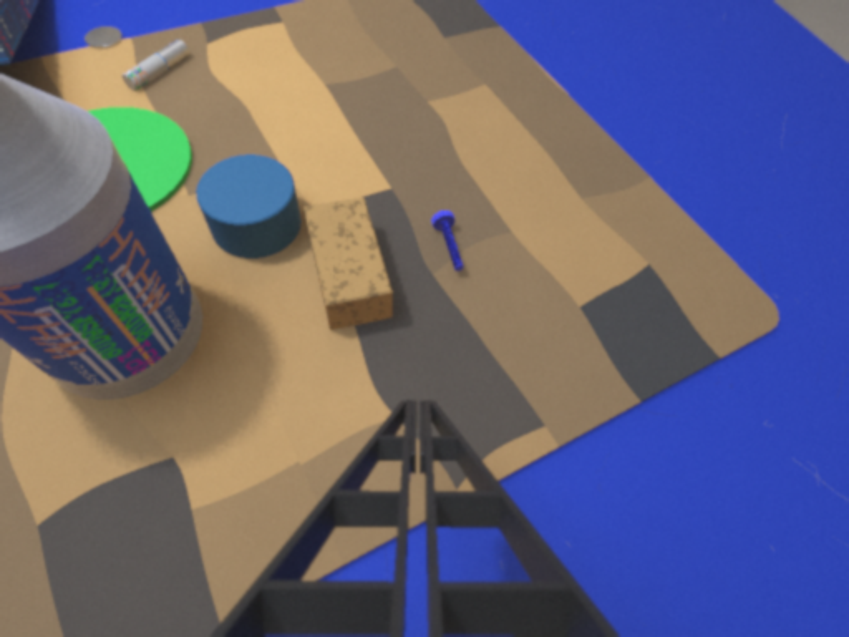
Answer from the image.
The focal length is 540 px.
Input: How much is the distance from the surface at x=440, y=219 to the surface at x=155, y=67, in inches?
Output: 8
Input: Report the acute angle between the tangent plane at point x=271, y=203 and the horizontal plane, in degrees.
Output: 2
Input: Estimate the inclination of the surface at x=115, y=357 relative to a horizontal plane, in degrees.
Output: 90
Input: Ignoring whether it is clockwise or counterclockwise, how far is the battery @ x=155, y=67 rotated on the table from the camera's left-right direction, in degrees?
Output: 58
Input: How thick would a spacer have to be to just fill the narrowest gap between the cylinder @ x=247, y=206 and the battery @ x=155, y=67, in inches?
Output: 4
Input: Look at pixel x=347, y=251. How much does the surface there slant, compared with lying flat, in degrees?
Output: 0
